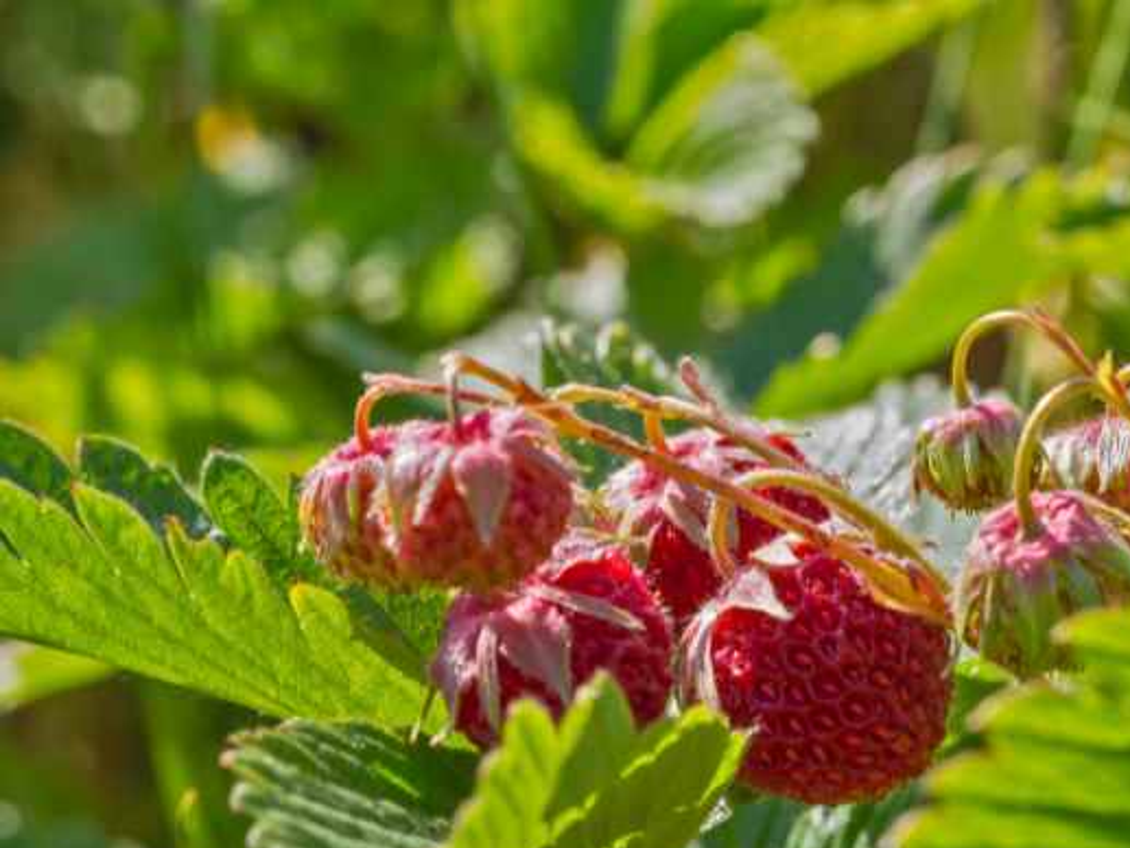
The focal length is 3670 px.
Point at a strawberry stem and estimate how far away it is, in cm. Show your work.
Location: (846, 512)
Endpoints: (761, 468), (947, 582)
Apparent size = √((947 - 761)² + (582 - 468)²) = 218 px
Actual size ≈ 1.1 cm
Depth = focal length · actual size / apparent size = 3670 · 1.1 / 218 = 18.5 cm
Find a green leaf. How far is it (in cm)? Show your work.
Location: (497, 822)
Endpoints: (252, 831), (733, 770)
Apparent size = √((733 - 252)² + (831 - 770)²) = 485 px
Actual size ≈ 2.3 cm
Depth = focal length · actual size / apparent size = 3670 · 2.3 / 485 = 17.4 cm
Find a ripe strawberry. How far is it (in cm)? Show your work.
Location: (818, 678)
Endpoints: (720, 595), (925, 766)
Apparent size = √((925 - 720)² + (766 - 595)²) = 267 px
Actual size ≈ 1.4 cm
Depth = focal length · actual size / apparent size = 3670 · 1.4 / 267 = 19.2 cm
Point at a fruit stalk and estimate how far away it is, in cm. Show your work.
Location: (663, 466)
Endpoints: (366, 379), (943, 593)
Apparent size = √((943 - 366)² + (593 - 379)²) = 615 px
Actual size ≈ 3.1 cm
Depth = focal length · actual size / apparent size = 3670 · 3.1 / 615 = 18.5 cm
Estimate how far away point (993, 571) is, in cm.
18.2
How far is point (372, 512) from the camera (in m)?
0.185
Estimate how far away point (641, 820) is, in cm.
18.2
